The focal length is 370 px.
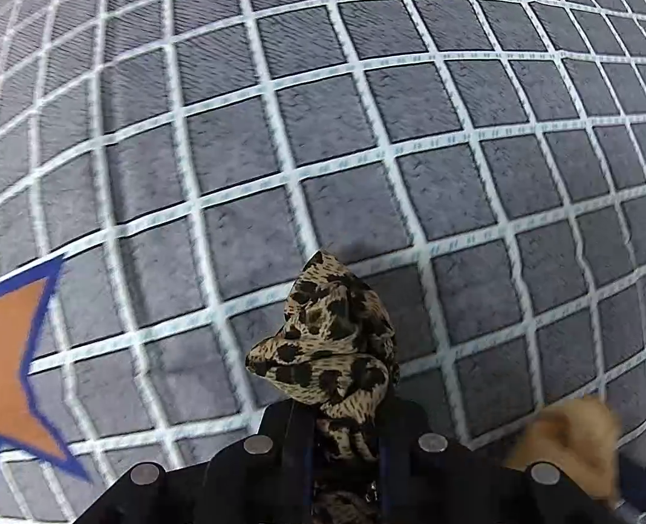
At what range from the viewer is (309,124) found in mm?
129

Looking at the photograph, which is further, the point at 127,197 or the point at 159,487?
the point at 127,197

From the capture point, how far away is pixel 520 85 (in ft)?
0.442

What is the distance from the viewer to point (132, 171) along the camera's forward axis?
125 millimetres

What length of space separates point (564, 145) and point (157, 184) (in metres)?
0.167

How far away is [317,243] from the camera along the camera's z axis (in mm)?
125

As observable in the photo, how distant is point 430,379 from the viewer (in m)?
0.122

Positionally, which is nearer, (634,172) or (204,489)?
(204,489)

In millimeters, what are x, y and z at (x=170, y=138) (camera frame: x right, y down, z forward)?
(-57, -47, 127)

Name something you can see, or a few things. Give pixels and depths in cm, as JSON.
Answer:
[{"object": "leopard-print cloth", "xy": [334, 344], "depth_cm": 9.3}, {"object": "grey grid carpet", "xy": [352, 138], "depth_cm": 12.9}]

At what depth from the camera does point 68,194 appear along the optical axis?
4.85 inches

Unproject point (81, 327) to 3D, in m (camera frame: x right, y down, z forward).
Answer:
(-0.092, 0.024, 0.119)

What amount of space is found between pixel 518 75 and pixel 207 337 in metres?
0.168

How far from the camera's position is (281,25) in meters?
0.133

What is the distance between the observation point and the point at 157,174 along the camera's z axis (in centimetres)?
12.5

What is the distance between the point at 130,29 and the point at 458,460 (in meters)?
0.202

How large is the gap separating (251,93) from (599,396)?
192 mm
